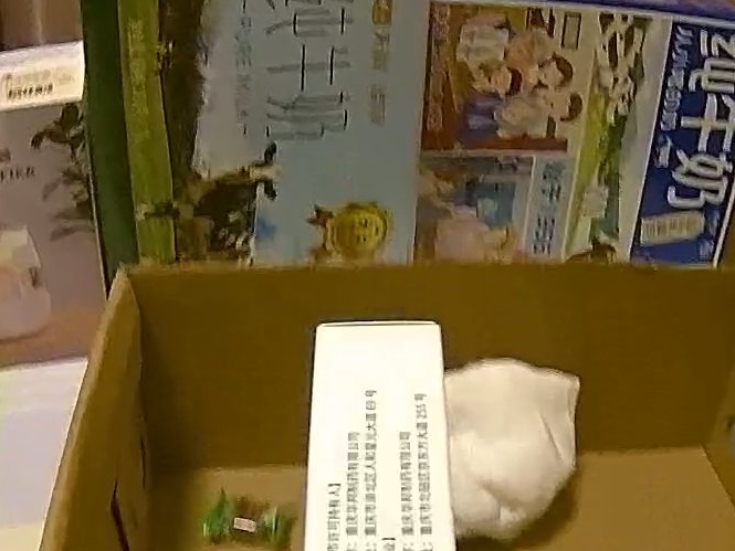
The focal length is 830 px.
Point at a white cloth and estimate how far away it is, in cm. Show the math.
Pixel: (513, 413)
Endpoints: (512, 361), (512, 538)
Size in pixels = 538 − 361 = 177 px
Real size ≈ 8.8 cm
Distance from the camera = focal length × real size ÷ size in pixels = 830 × 8.8 ÷ 177 = 41.3 cm
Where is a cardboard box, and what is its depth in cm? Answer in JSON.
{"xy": [727, 458], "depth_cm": 46.3}
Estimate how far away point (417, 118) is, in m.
0.504
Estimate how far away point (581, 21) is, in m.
0.521
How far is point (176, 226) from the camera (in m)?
0.499
